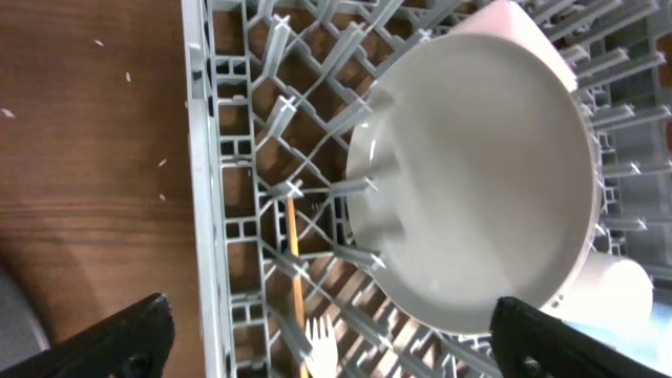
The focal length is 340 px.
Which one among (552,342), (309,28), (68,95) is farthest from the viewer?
(309,28)

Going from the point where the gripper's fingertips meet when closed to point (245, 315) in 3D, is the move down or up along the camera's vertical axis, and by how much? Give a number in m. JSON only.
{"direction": "down", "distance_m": 0.067}

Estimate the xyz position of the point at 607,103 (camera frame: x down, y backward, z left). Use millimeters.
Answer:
(-103, -409, -333)

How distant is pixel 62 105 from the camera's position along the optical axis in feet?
0.84

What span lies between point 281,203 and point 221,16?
17.1 centimetres

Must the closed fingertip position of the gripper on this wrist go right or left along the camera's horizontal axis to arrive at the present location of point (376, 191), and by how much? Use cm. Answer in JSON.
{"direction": "right", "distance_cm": 3.6}

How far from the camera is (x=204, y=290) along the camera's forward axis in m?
0.18

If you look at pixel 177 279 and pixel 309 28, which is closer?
pixel 177 279

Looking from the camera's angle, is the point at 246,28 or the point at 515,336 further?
the point at 246,28

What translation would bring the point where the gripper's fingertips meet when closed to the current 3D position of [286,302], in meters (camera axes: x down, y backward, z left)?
(0.063, -0.195, 0.040)

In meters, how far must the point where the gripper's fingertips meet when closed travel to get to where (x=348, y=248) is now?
0.19

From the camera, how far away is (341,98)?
1.027ft

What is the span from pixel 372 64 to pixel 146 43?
0.645 ft

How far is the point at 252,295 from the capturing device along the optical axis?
0.27 meters

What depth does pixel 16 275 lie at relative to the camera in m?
0.24

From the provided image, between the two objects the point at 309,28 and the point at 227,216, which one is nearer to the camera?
the point at 227,216

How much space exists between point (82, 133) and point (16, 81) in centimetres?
5.6

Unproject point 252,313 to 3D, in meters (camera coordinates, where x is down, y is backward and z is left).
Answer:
(0.102, -0.276, 0.065)

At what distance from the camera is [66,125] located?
257 millimetres

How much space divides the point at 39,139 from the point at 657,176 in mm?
588

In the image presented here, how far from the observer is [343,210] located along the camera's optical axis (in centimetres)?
30.2

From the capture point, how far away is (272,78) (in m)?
0.30

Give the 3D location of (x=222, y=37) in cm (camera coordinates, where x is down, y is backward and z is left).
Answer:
(-13.1, -29.3, 9.6)

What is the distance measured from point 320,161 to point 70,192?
0.20 metres

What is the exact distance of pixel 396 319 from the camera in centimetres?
32.7

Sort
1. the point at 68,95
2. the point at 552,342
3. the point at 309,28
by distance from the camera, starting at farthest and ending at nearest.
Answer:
the point at 309,28
the point at 68,95
the point at 552,342

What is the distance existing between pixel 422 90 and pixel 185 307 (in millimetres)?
251
